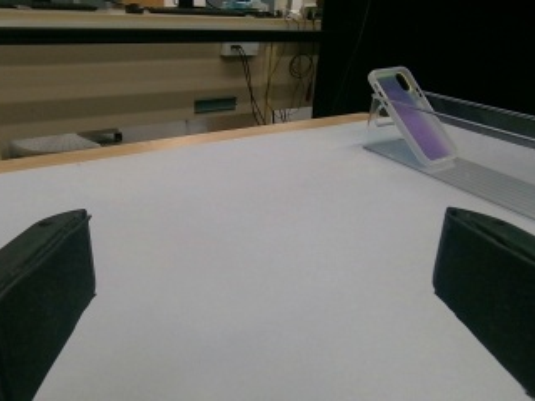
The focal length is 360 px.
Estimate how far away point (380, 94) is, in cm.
46.7
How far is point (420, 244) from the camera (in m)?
0.299
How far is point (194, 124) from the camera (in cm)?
181.3
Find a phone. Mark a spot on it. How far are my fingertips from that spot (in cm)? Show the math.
Where the fingertips would meet: pixel (255, 224), depth ≈ 11.4 cm
Phone: pixel (392, 81), depth ≈ 48.7 cm
Forward = object depth - fingertip depth = 48.7 - 11.4 = 37.3 cm
Right of the fingertips ≈ 21.6 cm
Down from the fingertips ≈ -16.9 cm
Distance = √(forward² + right² + down²) = √(37.3² + 21.6² + (-16.9)²) = 46.3 cm
